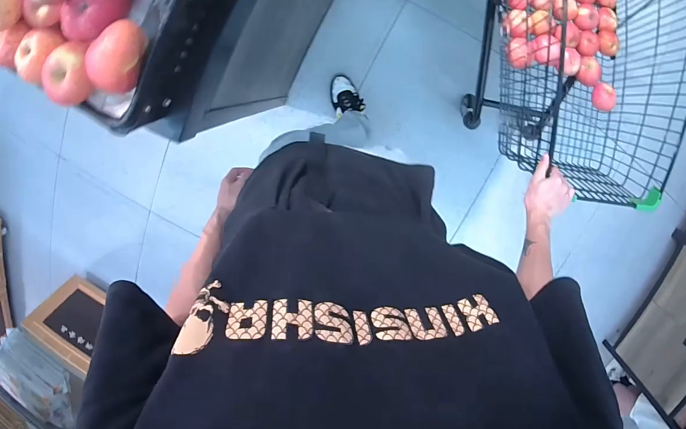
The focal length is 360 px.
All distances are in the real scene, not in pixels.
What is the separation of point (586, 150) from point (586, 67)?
231 millimetres

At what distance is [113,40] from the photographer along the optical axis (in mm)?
269

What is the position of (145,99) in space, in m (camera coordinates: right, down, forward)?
(-0.228, -0.127, 0.353)

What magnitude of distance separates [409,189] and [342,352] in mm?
293

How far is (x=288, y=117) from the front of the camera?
1.245 metres

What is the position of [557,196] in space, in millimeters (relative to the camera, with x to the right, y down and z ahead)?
(370, -27, 545)

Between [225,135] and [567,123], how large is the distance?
113.0 cm

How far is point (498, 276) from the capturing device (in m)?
0.316

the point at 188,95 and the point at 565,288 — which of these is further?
the point at 188,95

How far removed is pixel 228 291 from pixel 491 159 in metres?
1.244

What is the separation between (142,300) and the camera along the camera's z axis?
0.985 feet

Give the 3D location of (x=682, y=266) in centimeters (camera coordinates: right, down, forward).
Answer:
(161.7, 29.2, 113.6)

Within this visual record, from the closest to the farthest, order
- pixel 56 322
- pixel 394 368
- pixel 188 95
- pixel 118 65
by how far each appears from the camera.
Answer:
pixel 394 368 → pixel 118 65 → pixel 188 95 → pixel 56 322

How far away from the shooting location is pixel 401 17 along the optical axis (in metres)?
1.132

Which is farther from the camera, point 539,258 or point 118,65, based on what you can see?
point 539,258

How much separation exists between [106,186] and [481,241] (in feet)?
5.321

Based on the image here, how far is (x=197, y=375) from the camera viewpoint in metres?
0.198

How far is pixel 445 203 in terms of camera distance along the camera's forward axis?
4.322 ft

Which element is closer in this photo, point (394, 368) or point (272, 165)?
point (394, 368)

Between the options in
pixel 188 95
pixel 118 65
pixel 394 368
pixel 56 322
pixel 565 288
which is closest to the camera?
pixel 394 368

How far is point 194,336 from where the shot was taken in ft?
0.724

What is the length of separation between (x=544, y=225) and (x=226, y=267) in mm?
492

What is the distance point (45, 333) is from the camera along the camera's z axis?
0.979 meters
